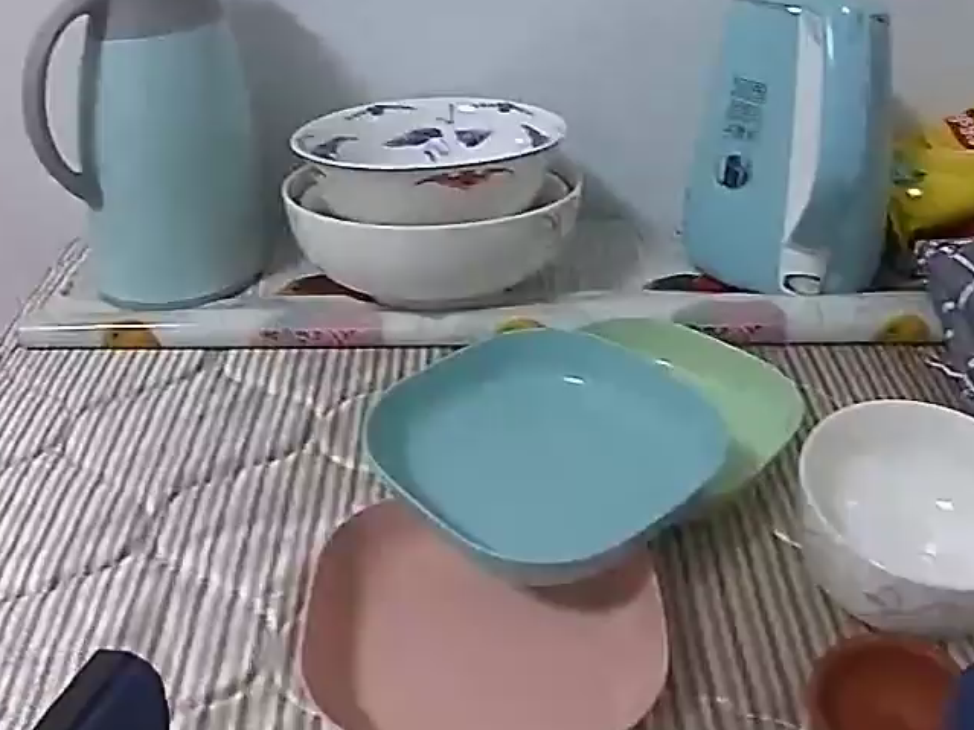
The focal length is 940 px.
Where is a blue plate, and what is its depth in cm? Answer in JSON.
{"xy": [546, 451], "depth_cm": 42.8}
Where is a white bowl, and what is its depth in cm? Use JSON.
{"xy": [927, 528], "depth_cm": 42.4}
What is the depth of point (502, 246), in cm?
53.9
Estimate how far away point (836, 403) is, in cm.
53.6
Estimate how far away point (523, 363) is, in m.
0.462
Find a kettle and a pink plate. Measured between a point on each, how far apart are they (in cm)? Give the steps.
Kettle: pixel (165, 121), depth ≈ 52.8 cm
Pink plate: pixel (436, 665), depth ≈ 36.6 cm
Gap in the image plane ≈ 34.1 cm
Depth gap = 52.8 - 36.6 = 16.2 cm
Total distance = √(gap in the image plane² + depth gap²) = √(34.1² + 16.2²) = 37.8 cm
